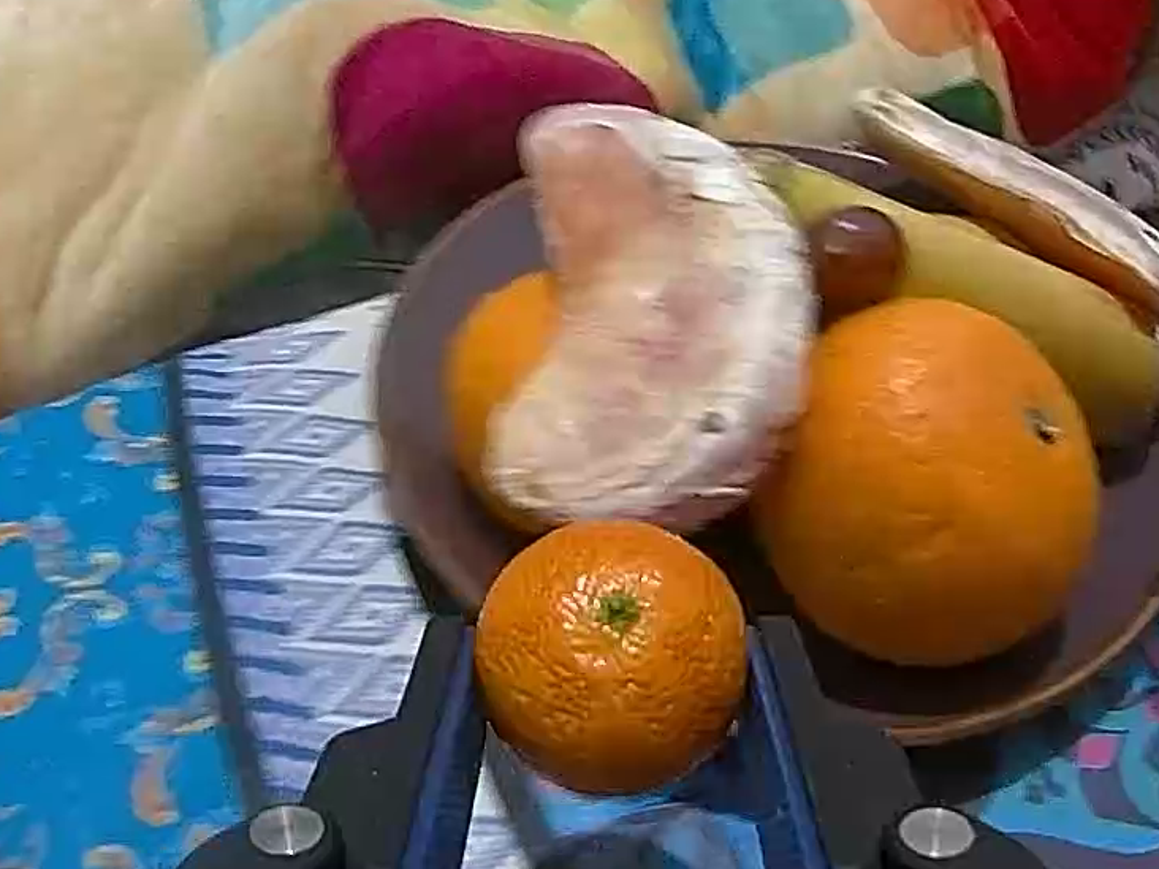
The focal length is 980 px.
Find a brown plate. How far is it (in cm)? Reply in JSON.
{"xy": [991, 703], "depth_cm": 16.1}
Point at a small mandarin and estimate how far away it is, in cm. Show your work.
Pixel: (608, 657)
Endpoints: (475, 658), (748, 658)
Span in the image = 748 - 475 = 273 px
Actual span ≈ 3.1 cm
Depth = focal length × actual span / span in the image = 980 × 3.1 / 273 = 11.1 cm
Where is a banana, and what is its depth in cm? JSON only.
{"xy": [1025, 290], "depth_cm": 18.9}
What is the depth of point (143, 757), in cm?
16.5
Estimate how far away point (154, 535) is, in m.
0.20
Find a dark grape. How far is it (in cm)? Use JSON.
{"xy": [855, 254], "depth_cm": 16.8}
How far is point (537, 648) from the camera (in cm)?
10.3
